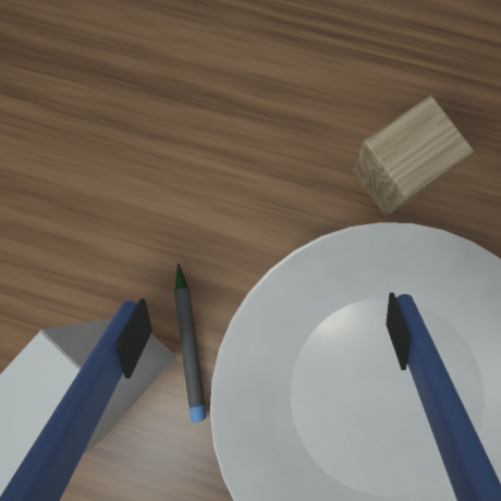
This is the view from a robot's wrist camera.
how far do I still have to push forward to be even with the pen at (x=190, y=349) Close to 2.6in.
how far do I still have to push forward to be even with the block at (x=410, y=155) Close to 3.0in.
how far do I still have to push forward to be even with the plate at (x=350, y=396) Close to 1.9in.
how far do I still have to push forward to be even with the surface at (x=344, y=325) Close to 2.9in.
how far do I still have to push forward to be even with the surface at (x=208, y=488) Close to 1.0in.
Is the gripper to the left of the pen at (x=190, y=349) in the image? no
